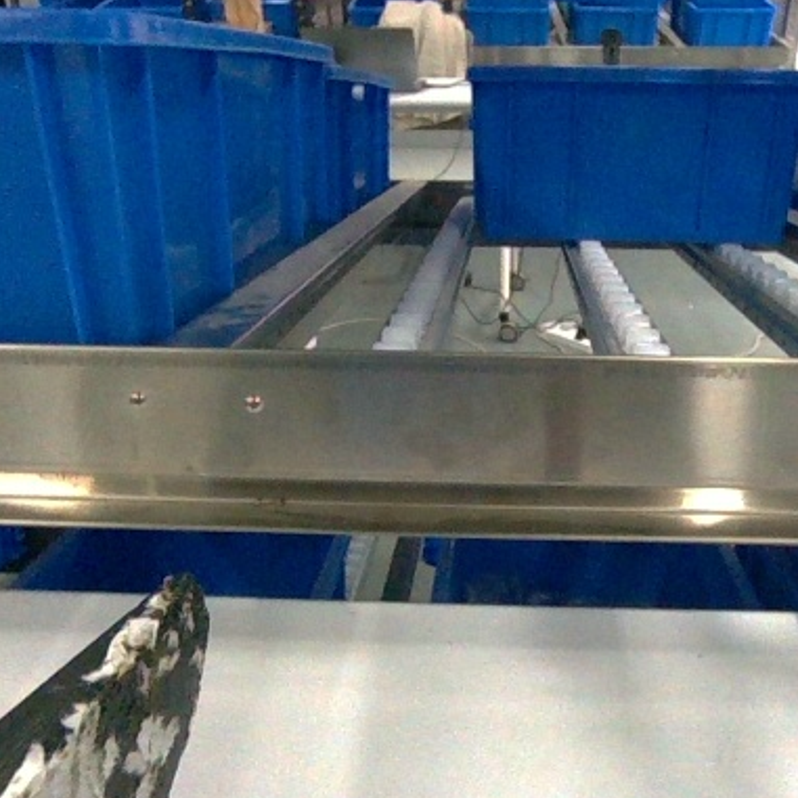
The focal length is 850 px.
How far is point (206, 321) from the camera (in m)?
0.453
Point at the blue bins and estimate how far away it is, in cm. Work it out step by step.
Location: (49, 172)
Endpoints: (91, 342), (95, 11)
Apparent span = sqrt((95 - 91)^2 + (342 - 11)^2) = 331 px
Actual span ≈ 14.8 cm
Depth = focal length * actual span / apparent span = 850 * 14.8 / 331 = 38.0 cm
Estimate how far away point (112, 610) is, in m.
0.493
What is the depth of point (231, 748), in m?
0.411
